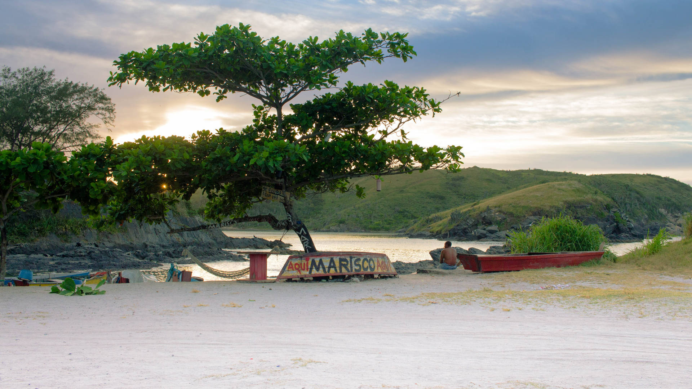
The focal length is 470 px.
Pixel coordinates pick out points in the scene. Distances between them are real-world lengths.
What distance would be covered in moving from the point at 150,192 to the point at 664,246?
63.0ft

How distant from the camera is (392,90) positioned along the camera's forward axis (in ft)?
46.9

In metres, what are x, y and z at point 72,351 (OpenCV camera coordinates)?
(-3.17, 1.82, 5.45)

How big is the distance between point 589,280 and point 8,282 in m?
16.9

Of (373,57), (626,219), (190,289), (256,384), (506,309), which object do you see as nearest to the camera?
(256,384)

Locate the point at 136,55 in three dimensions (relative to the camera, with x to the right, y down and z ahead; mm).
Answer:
(-5987, -3962, 13414)

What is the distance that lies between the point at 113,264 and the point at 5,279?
11460mm

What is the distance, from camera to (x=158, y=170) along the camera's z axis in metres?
13.1

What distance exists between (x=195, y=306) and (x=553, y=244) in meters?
14.7

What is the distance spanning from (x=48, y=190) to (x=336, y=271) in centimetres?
805

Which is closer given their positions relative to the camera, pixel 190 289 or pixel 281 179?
pixel 190 289

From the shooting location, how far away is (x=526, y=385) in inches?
170

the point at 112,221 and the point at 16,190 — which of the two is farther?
the point at 112,221

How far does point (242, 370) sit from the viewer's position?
473cm

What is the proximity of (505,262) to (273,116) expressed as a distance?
30.3ft

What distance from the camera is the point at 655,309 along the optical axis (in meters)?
8.05

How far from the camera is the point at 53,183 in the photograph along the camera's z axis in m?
12.4

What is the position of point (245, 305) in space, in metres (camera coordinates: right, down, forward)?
(-2.00, 2.21, 9.34)

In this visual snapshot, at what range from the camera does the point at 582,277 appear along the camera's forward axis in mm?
13750

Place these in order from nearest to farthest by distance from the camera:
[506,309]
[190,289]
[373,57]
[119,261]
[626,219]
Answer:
[506,309] → [190,289] → [373,57] → [119,261] → [626,219]

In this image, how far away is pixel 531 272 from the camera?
1539 cm

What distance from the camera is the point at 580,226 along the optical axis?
63.9 feet

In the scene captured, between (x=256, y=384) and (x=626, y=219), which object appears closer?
(x=256, y=384)
